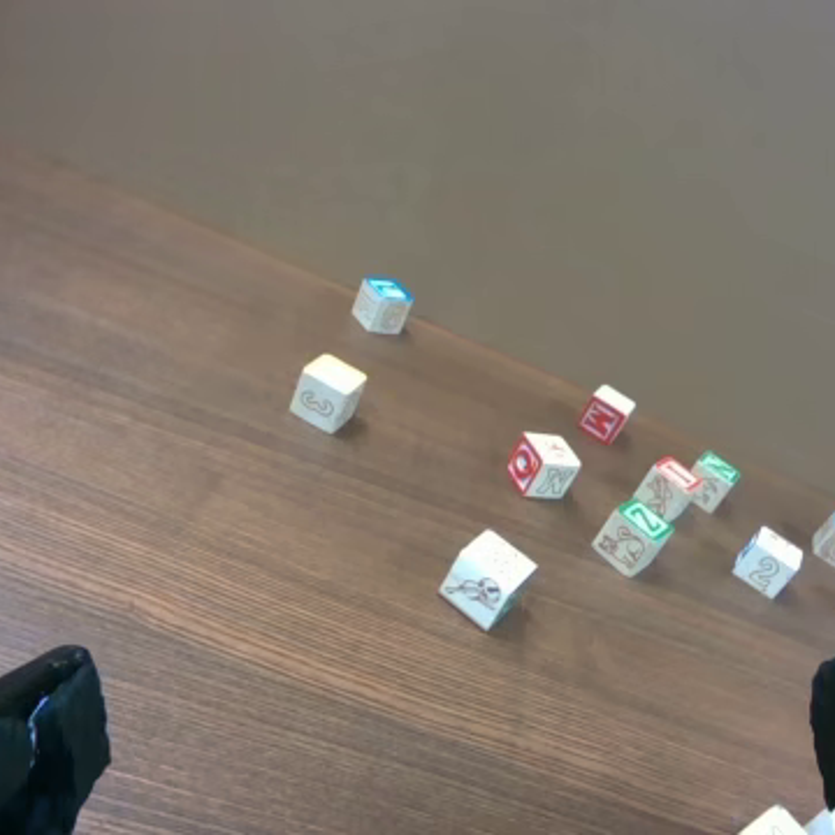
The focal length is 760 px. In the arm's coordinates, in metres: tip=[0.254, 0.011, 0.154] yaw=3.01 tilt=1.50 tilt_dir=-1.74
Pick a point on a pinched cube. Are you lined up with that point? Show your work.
Pinched cube: pixel (546, 462)
Spot straight below the gripper: below the image
Offset right in the image ≈ 0.110 m
Offset up in the image ≈ 0.310 m
Image right, in the arm's axes = (cos(yaw), sin(yaw)) = (cos(3.01), sin(3.01)) = (-0.991, 0.131)
Image up, in the arm's axes = (-sin(yaw), cos(yaw)) = (-0.131, -0.991)
Move = offset right × image right + offset up × image up = 0.110 × (-0.991, 0.131) + 0.310 × (-0.131, -0.991) = (-0.150, -0.293) m
Target = tip + move = (0.254, 0.011) + (-0.150, -0.293) = (0.104, -0.282) m
Distance to move = √((-0.150)² + (-0.293)²) = 0.329 m
Lined up (within 0.02 m)? 0.329 ≥ 0.02, so no
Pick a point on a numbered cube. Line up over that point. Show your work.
Numbered cube: pixel (483, 587)
Spot straight below the gripper: below the image
Offset right in the image ≈ 0.072 m
Offset up in the image ≈ 0.195 m
Image right, in the arm's axes = (cos(yaw), sin(yaw)) = (cos(3.01), sin(3.01)) = (-0.991, 0.131)
Image up, in the arm's axes = (-sin(yaw), cos(yaw)) = (-0.131, -0.991)
Move = offset right × image right + offset up × image up = 0.072 × (-0.991, 0.131) + 0.195 × (-0.131, -0.991) = (-0.097, -0.184) m
Target = tip + move = (0.254, 0.011) + (-0.097, -0.184) = (0.157, -0.173) m
Distance to move = √((-0.097)² + (-0.184)²) = 0.208 m
Lined up before the move (within 0.02 m)? 0.208 ≥ 0.02, so no
